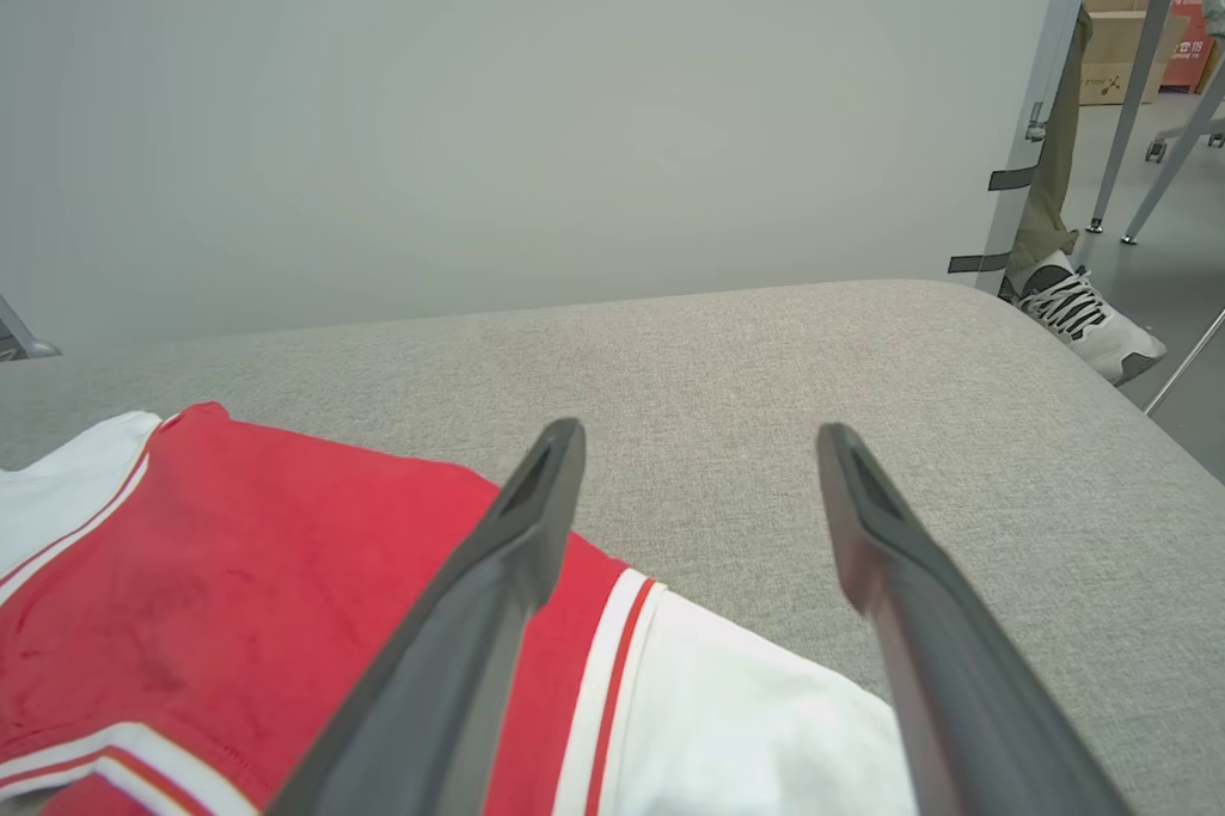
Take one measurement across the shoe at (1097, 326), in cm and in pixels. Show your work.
Real size ≈ 20.9 cm
Endpoints: (1031, 272), (1147, 368)
Size in the image = √((1147 − 1031)² + (368 − 272)²) = 151 px
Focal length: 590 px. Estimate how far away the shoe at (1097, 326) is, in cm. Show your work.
Depth = focal length × real size ÷ size in the image = 590 × 20.9 ÷ 151 = 81.7 cm
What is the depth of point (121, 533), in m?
0.259
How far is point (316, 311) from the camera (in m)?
0.689
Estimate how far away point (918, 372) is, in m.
0.366
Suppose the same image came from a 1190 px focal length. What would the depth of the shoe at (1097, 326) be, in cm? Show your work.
Depth = focal length × real size ÷ size in the image = 1190 × 20.9 ÷ 151 = 164.7 cm
